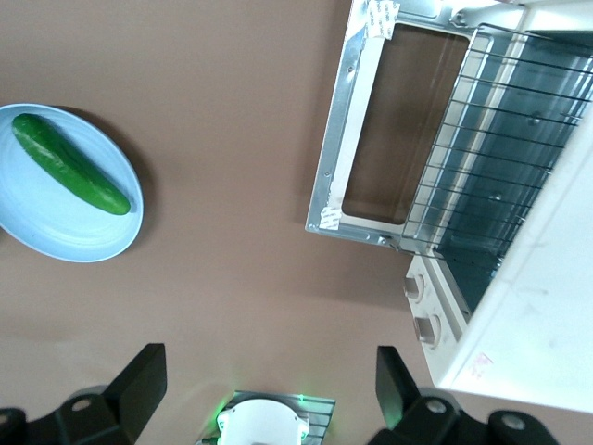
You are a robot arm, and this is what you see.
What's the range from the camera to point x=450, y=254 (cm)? around 45.3 cm
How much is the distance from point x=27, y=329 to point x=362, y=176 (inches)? around 25.4 in
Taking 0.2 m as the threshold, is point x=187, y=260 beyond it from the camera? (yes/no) yes
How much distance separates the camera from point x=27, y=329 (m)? around 0.634 m
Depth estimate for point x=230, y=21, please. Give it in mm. around 389 mm
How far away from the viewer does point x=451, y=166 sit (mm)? around 423 mm
